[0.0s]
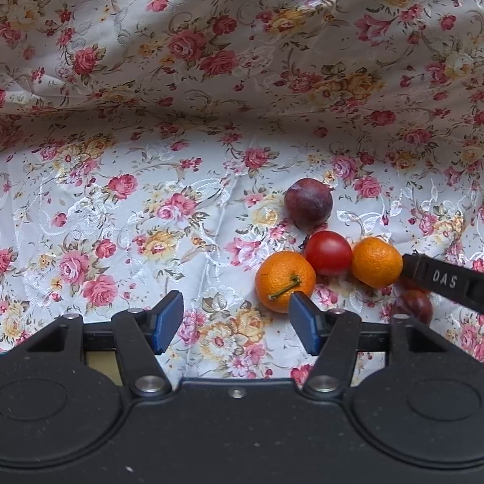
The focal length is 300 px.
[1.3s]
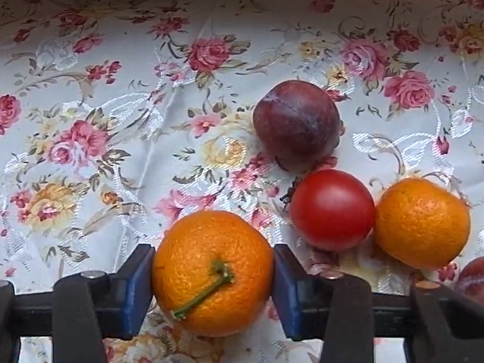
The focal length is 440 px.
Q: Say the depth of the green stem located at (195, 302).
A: The camera is 5 in from the green stem located at (195, 302).
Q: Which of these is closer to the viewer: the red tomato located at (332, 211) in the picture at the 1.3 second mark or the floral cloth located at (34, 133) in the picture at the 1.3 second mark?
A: Going with the red tomato.
